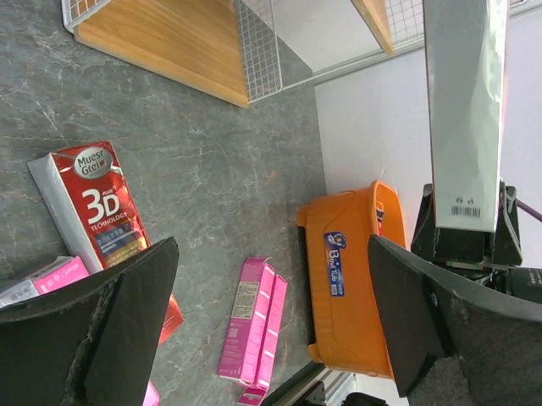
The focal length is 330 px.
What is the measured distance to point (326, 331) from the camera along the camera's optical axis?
0.629 metres

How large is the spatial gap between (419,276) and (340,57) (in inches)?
34.28

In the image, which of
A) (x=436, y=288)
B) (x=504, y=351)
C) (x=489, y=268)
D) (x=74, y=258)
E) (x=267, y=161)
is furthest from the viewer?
(x=267, y=161)

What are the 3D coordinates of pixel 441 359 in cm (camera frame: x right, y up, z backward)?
(4.2, -4.0, -8.4)

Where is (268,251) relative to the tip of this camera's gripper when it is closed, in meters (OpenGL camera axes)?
(-0.010, -0.064, -0.433)

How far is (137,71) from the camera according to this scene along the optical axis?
0.388 meters

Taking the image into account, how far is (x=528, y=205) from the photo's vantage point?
0.685 meters

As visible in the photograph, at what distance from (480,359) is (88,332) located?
8.8 centimetres

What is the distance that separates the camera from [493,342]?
0.210ft

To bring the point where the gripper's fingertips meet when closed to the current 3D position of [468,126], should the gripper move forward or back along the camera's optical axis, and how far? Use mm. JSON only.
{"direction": "forward", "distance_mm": 54}

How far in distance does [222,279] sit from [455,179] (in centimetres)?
33.3

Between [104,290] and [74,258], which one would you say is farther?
[74,258]

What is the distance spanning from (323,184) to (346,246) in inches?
10.95

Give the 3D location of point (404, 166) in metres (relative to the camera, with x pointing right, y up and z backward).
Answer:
(0.317, 0.094, -0.816)

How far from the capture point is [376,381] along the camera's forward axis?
0.820 m

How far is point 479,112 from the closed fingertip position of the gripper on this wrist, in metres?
0.150

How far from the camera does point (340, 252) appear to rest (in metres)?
0.617

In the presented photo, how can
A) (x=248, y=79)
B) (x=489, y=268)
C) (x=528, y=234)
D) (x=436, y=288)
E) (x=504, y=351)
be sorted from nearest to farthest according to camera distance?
(x=504, y=351) → (x=436, y=288) → (x=489, y=268) → (x=248, y=79) → (x=528, y=234)

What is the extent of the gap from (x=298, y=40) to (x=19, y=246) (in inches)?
27.84

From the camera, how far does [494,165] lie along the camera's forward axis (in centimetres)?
20.9

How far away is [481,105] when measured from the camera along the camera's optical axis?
193mm

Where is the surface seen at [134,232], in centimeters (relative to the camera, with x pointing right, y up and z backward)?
(-13.4, -2.6, -31.2)

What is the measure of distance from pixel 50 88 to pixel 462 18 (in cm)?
33.1

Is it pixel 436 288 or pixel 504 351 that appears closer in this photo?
pixel 504 351

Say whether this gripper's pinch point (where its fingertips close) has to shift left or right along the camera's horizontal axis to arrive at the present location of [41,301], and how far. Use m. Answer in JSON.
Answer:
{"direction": "left", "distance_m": 0.055}

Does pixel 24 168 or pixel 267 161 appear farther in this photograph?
pixel 267 161

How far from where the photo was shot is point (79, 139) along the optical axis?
1.039 ft
